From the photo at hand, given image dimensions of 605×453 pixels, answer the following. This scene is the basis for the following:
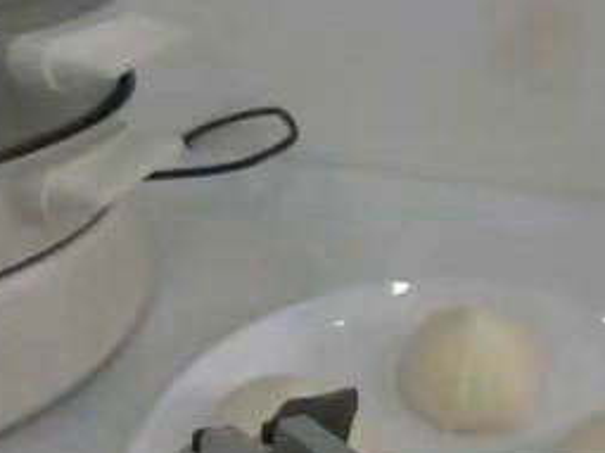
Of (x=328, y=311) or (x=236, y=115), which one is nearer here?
(x=328, y=311)

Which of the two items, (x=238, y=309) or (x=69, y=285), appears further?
(x=238, y=309)

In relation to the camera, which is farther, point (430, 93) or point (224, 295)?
point (430, 93)

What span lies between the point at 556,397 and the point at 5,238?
0.973 feet

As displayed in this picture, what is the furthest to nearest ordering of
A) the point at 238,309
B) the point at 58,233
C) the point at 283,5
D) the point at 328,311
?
1. the point at 283,5
2. the point at 238,309
3. the point at 328,311
4. the point at 58,233

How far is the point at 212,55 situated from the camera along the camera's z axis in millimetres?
703

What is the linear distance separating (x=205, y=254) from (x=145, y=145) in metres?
0.18

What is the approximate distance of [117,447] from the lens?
43.3cm

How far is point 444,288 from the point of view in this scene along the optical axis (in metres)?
0.51

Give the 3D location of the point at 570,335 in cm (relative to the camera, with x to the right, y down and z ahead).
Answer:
(16.9, 7.0, 47.9)

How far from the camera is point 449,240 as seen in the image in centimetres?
62.1

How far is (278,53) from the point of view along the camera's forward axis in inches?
27.00

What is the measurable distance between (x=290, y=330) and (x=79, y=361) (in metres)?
0.11

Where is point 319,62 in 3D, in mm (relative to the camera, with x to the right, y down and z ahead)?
(16, -139, 681)

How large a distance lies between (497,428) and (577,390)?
0.201 feet

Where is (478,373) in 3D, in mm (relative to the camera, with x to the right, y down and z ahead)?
(99, 83, 436)

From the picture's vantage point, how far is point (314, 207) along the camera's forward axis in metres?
0.68

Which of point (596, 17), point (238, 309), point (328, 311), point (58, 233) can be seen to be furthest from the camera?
point (596, 17)

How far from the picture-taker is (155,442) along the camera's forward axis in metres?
0.41

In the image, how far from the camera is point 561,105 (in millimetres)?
641

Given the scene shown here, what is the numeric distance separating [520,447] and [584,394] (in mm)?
61

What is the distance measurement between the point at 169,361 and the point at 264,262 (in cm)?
12.4

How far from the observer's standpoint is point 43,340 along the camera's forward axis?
0.43 metres
